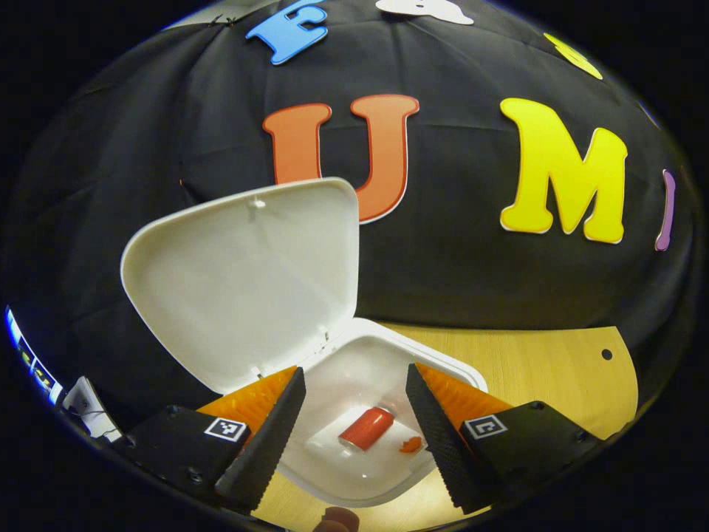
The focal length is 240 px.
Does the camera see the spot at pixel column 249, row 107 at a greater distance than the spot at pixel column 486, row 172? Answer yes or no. Yes.
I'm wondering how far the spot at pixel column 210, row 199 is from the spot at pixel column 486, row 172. 58.0 centimeters.
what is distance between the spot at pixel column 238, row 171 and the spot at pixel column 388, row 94 35.1 centimeters.
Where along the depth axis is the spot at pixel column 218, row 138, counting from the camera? 41.0 centimeters.
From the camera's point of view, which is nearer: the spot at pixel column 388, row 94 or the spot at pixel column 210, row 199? The spot at pixel column 388, row 94.
